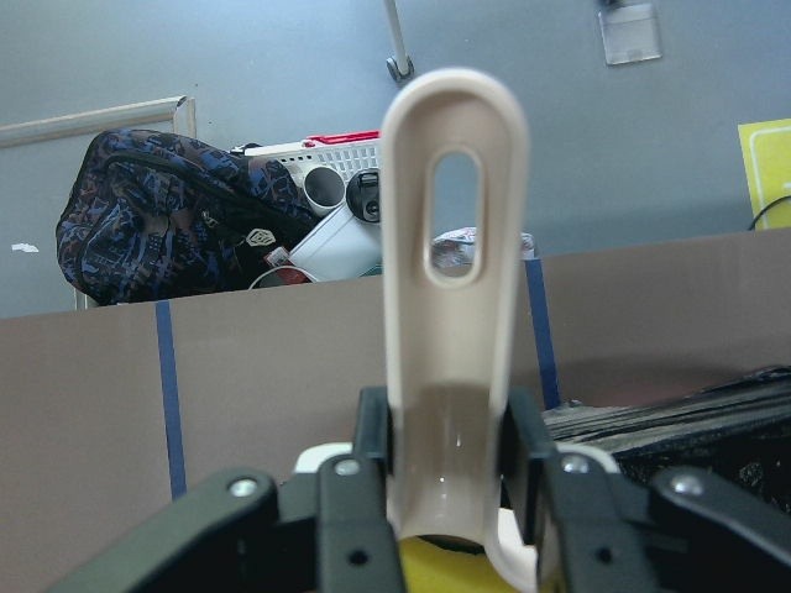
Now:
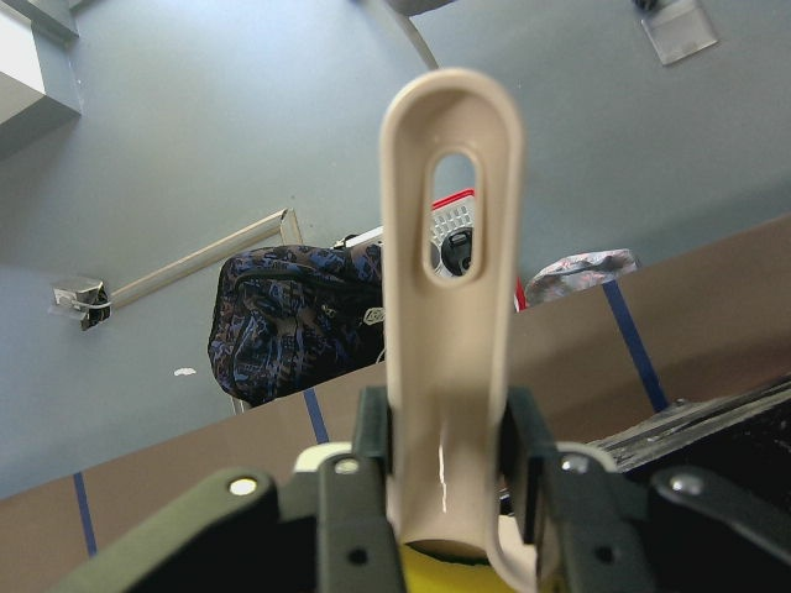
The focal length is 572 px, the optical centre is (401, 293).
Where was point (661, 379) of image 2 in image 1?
[559, 375]
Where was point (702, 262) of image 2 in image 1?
[632, 263]
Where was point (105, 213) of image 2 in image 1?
out of view
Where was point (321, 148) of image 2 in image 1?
[241, 41]
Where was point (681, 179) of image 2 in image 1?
[592, 181]
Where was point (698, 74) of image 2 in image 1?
[635, 83]
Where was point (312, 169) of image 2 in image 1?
[225, 61]
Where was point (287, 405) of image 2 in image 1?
[131, 315]
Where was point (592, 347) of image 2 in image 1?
hidden
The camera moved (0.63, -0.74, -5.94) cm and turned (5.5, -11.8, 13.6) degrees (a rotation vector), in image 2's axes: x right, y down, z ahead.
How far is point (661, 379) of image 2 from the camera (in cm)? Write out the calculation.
Same point in image 1: (559, 375)
Lens distortion: small
With the camera's turn undone = (559, 375) rotated by (-5.5, 11.8, -13.6) degrees = (722, 383)
Parallax in x = 722 - 661 = 61 px
Pixels from centre = 722 - 401 = 321 px
Depth = (focal length * move right - pixels from centre * move ahead) / parallax = (572 * 0.63 - 321 * (-5.94)) / 61 = (360.36 - (-1906.74)) / 61 = 2267.1 / 61 = 37.2 cm
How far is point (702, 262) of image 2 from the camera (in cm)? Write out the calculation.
Same point in image 1: (632, 263)
Lens distortion: small
With the camera's turn undone = (632, 263) rotated by (-5.5, 11.8, -13.6) degrees = (772, 243)
Parallax in x = 772 - 702 = 70 px
Pixels from centre = 772 - 401 = 371 px
Depth = (focal length * move right - pixels from centre * move ahead) / parallax = (572 * 0.63 - 371 * (-5.94)) / 70 = (360.36 - (-2203.74)) / 70 = 2564.1 / 70 = 36.6 cm
